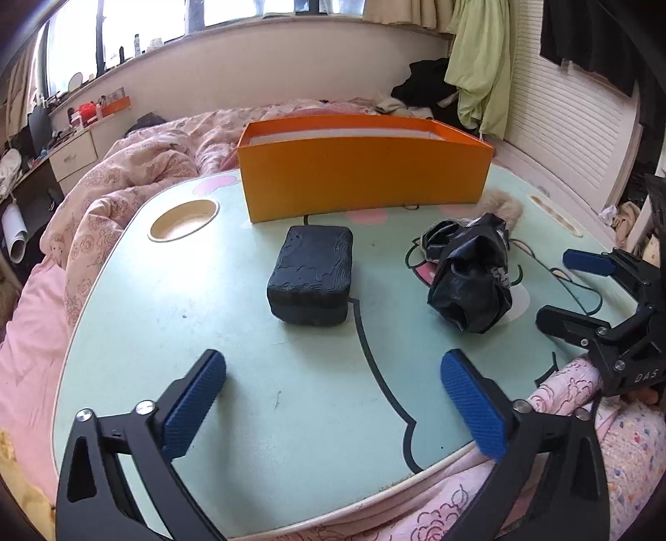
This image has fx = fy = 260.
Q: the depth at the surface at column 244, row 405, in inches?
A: around 4.1 in
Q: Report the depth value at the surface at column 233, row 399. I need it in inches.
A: around 4.1 in
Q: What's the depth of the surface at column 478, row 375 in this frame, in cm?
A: around 8.4 cm
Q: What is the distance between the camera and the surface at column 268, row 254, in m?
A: around 0.179 m
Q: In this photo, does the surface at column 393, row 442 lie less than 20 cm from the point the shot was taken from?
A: yep
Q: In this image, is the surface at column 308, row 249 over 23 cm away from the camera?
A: nope
